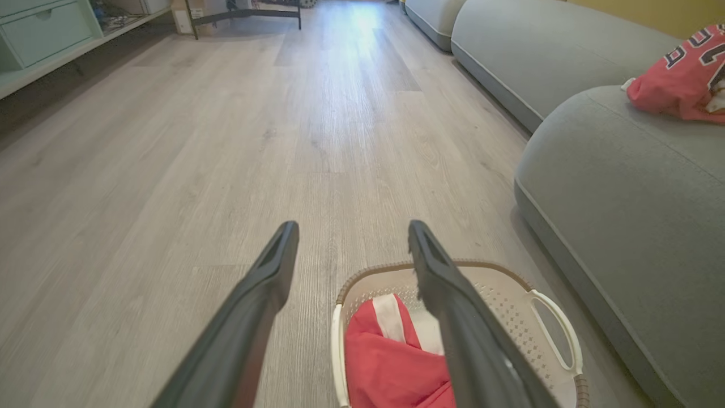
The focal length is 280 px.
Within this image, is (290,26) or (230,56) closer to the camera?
(230,56)

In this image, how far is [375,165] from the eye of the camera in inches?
34.40

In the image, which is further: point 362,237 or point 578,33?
point 578,33

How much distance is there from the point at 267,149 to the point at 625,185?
88.3cm

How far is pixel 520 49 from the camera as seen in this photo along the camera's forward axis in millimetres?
1004

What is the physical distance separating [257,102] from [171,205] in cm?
60.9

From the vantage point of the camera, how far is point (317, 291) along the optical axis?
0.557 metres

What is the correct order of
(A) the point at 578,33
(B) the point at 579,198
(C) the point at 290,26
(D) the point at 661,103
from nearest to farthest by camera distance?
(D) the point at 661,103 → (B) the point at 579,198 → (A) the point at 578,33 → (C) the point at 290,26

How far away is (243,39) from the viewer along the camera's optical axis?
5.938ft

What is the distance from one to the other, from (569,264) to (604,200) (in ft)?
0.473

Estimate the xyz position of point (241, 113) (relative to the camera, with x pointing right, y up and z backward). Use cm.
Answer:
(-46.4, 32.1, -108.3)

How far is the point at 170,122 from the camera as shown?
40.03 inches

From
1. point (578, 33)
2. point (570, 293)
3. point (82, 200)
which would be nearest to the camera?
point (570, 293)

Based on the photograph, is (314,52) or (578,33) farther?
(314,52)

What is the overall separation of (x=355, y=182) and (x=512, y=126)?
719 mm

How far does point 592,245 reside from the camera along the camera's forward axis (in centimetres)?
45.4

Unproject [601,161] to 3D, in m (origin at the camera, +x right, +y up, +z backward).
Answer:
(0.399, 0.054, -0.441)

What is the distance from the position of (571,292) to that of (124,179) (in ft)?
3.842

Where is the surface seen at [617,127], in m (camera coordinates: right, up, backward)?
(0.419, 0.108, -0.432)

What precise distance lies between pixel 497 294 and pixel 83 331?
2.420ft

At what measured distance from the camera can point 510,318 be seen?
43.1 cm

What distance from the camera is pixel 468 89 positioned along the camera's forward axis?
1340mm

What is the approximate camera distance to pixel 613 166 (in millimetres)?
423
